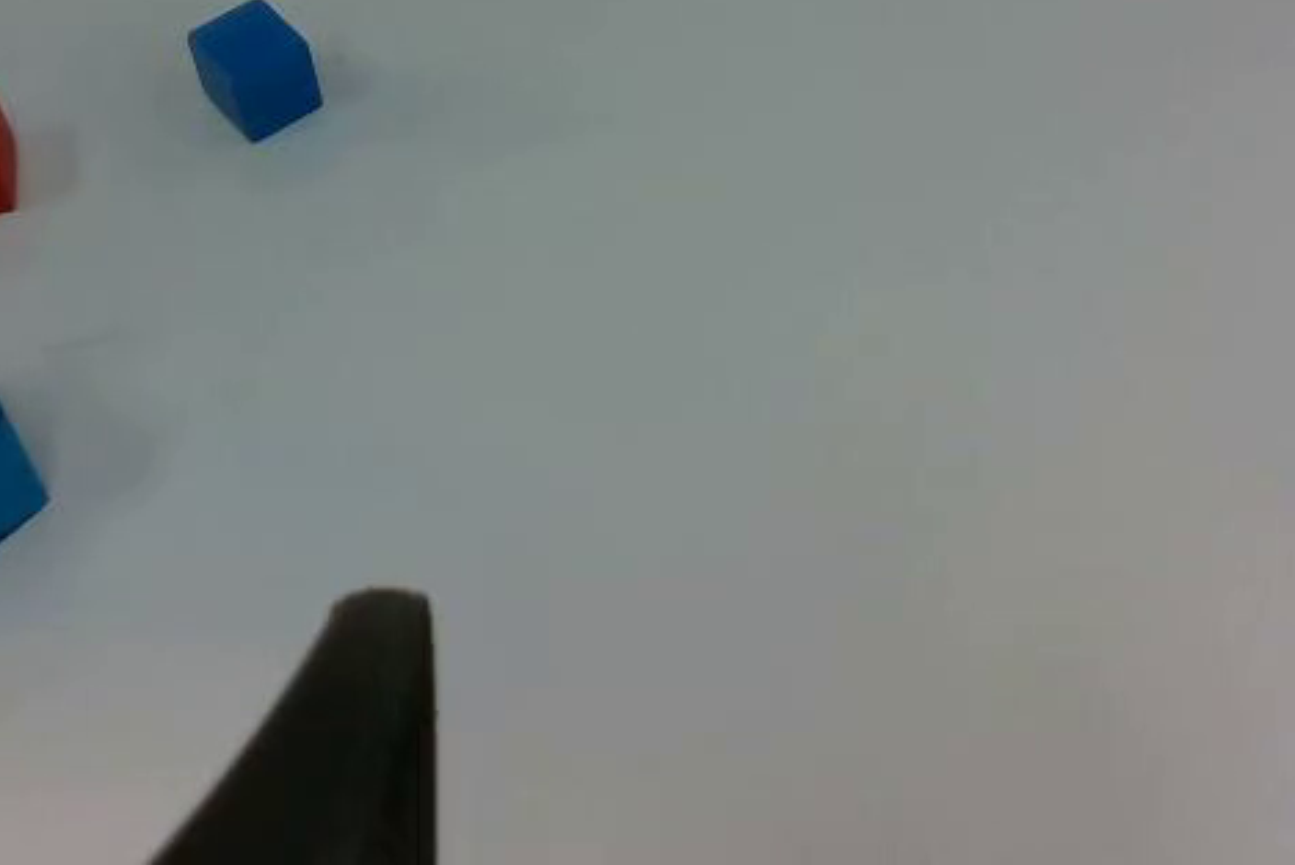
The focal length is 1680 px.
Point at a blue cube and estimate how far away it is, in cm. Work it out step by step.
Position in the image: (258, 64)
Endpoints: (226, 15), (288, 123)
Size in pixels = √((288 - 226)² + (123 - 15)²) = 125 px
Real size ≈ 3.9 cm
Distance = focal length × real size / size in pixels = 1680 × 3.9 / 125 = 52.4 cm
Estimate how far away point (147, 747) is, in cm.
41.0
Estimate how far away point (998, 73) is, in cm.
54.3
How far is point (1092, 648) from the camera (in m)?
0.41
